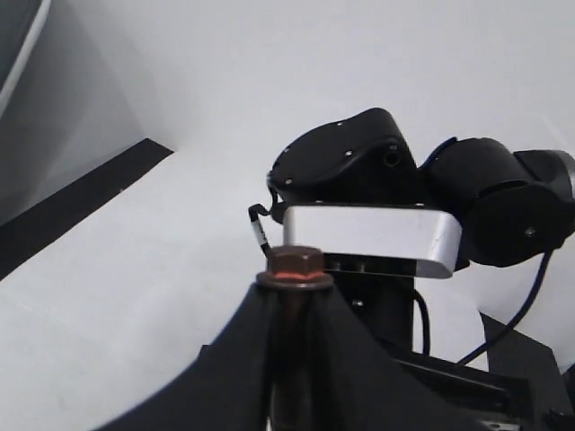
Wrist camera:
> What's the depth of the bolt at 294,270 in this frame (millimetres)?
It's roughly 105 mm from the lens.
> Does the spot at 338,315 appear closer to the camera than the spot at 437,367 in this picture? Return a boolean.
True
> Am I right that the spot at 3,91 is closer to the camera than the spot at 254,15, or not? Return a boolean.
True
